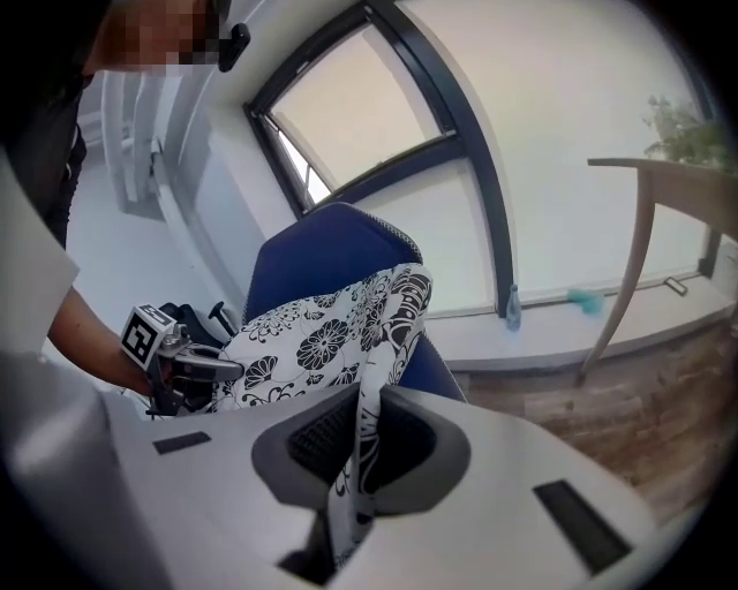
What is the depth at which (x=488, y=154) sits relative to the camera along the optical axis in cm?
42.8

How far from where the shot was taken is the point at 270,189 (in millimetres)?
726

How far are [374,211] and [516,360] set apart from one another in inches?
35.38

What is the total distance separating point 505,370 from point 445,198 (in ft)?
2.484

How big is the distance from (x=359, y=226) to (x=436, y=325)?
29.57 inches

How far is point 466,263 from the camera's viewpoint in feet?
2.477

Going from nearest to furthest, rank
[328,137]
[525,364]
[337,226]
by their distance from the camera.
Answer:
[337,226]
[525,364]
[328,137]

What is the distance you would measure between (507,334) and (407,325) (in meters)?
0.793

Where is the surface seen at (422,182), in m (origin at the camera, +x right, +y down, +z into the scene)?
(0.219, -0.465, 0.640)

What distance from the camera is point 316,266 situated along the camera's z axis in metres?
0.356

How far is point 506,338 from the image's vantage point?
0.624 metres

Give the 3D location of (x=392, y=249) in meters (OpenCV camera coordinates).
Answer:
(0.043, -0.086, 0.329)

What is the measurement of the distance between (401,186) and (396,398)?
805mm

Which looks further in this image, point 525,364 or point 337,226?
point 525,364

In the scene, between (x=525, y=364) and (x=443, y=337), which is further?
(x=443, y=337)

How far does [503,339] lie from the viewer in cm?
63.0

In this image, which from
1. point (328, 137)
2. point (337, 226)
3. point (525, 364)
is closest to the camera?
point (337, 226)

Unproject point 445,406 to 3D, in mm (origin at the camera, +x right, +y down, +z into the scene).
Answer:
(35, 53, 70)

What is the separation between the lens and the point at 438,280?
34.14 inches

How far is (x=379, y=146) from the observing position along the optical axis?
2.395 feet

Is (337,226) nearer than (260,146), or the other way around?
(337,226)

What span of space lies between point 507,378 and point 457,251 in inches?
23.21

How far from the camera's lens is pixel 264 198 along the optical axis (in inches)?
27.80
